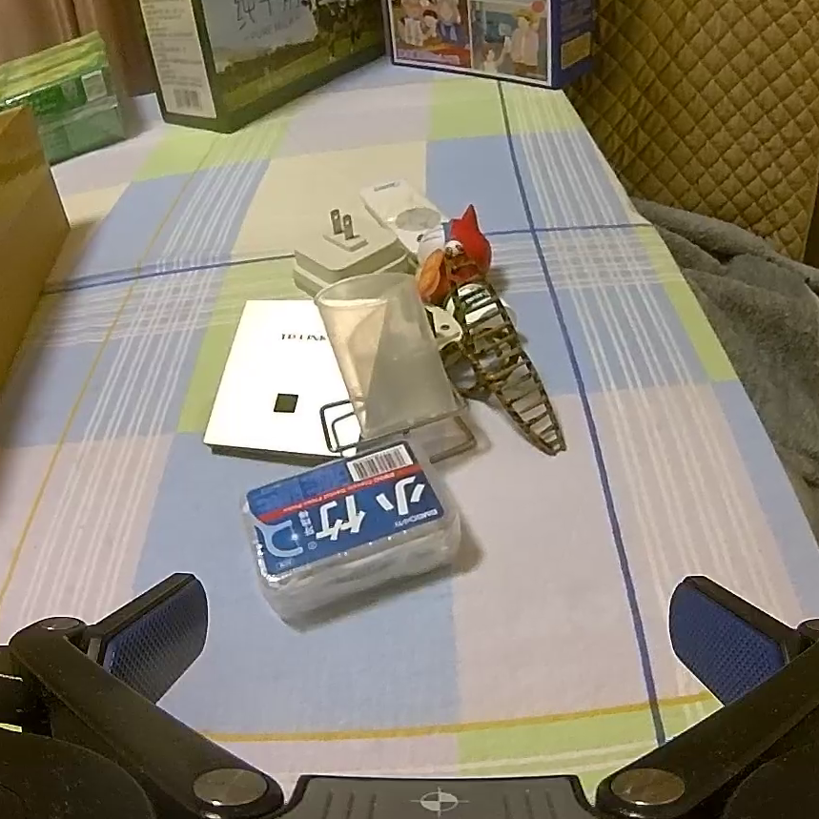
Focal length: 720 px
> Estimate how far from the lens the checked tablecloth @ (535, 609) is. I need it in inches. Use a full sentence.
Along the camera's viewing axis, the checked tablecloth is 11.2 inches out.
> How wide must the gripper open to fit around the blue-labelled plastic case (inches)? Use a full sentence.
To fit around the blue-labelled plastic case, the fingers should spread 2.3 inches.
> Measure the blue-labelled plastic case for me, longest side. I need it in inches. Use a full sentence.
End to end, the blue-labelled plastic case spans about 3.3 inches.
